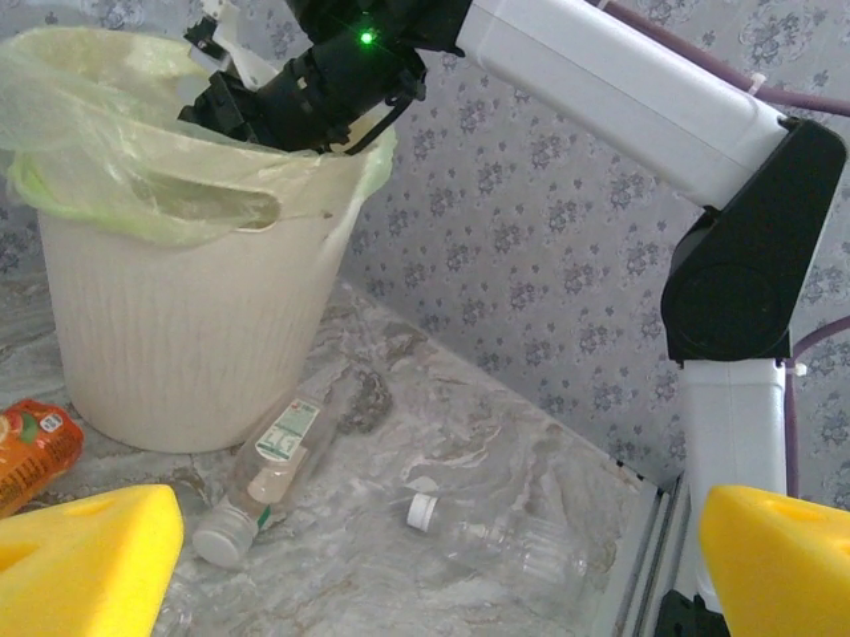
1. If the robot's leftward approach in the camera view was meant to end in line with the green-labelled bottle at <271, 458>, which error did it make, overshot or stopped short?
stopped short
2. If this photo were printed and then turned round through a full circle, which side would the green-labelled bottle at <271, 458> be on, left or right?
left
